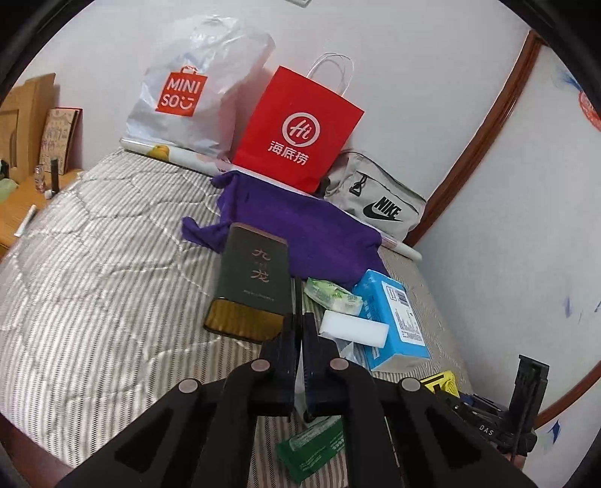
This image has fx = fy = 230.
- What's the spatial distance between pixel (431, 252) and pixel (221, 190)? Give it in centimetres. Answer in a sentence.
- Taking depth into account, pixel (431, 252) and pixel (221, 190) are 76.8 cm apart.
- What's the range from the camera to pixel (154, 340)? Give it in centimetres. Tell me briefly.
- Measured from the camera, pixel (154, 340) is 18.3 cm away.
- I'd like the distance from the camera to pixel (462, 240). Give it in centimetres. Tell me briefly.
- The depth at pixel (462, 240) is 67.0 cm.
